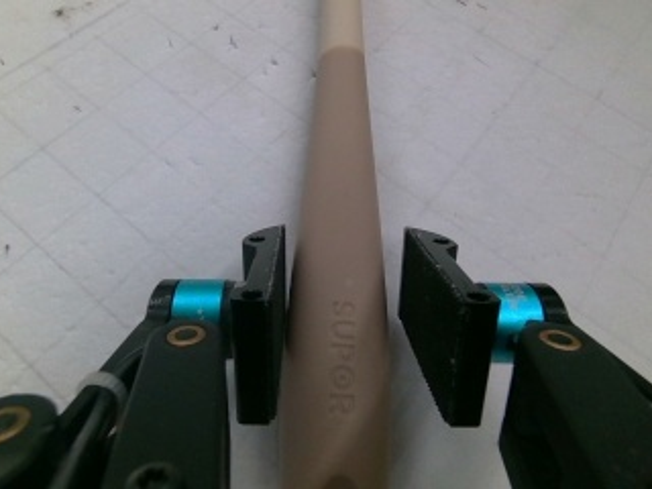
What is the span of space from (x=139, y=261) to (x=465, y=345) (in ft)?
0.267

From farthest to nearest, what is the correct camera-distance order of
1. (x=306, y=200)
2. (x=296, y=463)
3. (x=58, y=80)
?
1. (x=58, y=80)
2. (x=306, y=200)
3. (x=296, y=463)

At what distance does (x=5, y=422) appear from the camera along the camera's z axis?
0.155ft

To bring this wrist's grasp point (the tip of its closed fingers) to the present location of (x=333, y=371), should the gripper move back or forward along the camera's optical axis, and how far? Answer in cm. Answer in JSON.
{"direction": "back", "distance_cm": 3.6}

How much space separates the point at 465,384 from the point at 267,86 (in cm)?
11.1

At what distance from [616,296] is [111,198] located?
14.2 cm

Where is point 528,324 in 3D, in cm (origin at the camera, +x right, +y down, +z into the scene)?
(3.1, 1.2, 6.9)

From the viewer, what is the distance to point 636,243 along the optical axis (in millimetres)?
136

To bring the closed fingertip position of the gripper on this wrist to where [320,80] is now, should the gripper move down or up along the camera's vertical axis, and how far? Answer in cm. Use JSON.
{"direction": "up", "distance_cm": 5.7}

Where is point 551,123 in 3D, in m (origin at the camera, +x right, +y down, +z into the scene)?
(0.076, -0.041, 0.154)

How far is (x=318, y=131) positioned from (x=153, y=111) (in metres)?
0.057

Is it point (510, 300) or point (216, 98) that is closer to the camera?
point (510, 300)

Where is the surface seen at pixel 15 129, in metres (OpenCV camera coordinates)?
(-0.091, -0.034, 0.123)

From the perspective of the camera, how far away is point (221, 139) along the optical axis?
13.2cm

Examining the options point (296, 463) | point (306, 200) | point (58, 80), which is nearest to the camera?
point (296, 463)

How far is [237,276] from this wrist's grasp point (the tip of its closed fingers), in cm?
2.7

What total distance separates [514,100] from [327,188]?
0.314 feet

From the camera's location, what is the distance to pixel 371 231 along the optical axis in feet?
0.305

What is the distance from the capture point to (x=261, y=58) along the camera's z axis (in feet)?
0.490

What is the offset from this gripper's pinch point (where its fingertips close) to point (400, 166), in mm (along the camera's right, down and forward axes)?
(19, -30, 24)

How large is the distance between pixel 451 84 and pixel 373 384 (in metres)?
0.117

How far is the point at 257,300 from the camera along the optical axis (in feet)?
0.220

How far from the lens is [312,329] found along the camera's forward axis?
3.20 inches

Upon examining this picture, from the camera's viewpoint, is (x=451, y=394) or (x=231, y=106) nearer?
(x=451, y=394)

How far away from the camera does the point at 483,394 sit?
73 millimetres

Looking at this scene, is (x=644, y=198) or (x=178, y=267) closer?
(x=178, y=267)

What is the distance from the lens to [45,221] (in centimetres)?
11.2
